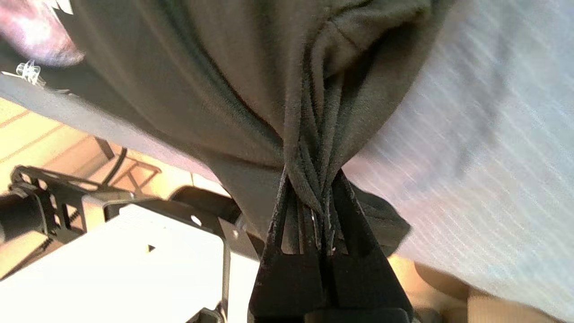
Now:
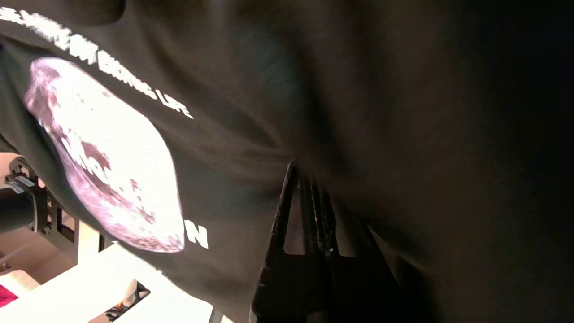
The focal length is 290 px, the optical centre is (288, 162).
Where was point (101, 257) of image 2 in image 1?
[110, 223]
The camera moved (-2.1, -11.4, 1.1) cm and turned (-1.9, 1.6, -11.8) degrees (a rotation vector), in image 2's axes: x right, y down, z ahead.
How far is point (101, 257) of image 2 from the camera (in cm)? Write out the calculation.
In image 1: (110, 223)
Lens distortion: small
Without the rotation = (110, 223) rotated by (1.9, -1.6, 11.8) degrees = (92, 175)
Parallax in y = 175 − 257 = -82 px
Pixels from centre = 175 − 162 = 13 px
Depth = (focal length × move down − pixels from centre × move ahead) / parallax = (290 × (-11.4) − 13 × 1.1) / (-82) = (-3306 − 14.3) / (-82) = -3320.3 / (-82) = 40.5 cm
